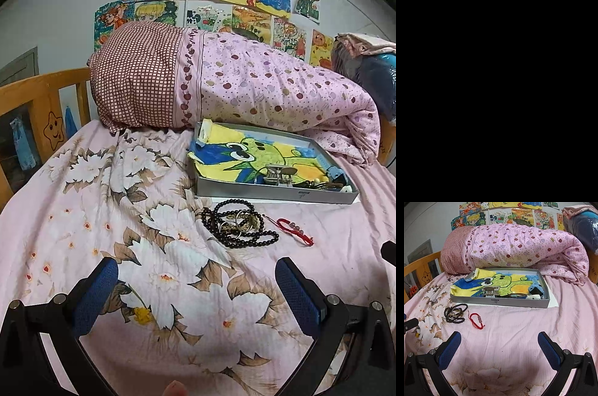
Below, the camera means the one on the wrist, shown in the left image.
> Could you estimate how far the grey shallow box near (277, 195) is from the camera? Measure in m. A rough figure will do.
Around 0.28 metres.
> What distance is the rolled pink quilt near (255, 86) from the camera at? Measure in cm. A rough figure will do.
I'd say 37 centimetres.
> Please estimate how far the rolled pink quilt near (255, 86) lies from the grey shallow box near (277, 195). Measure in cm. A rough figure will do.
roughly 27 centimetres
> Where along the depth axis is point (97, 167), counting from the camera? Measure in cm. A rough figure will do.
It's 32 centimetres away.
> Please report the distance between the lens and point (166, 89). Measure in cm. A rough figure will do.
38 centimetres or so.
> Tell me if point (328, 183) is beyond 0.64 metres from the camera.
No
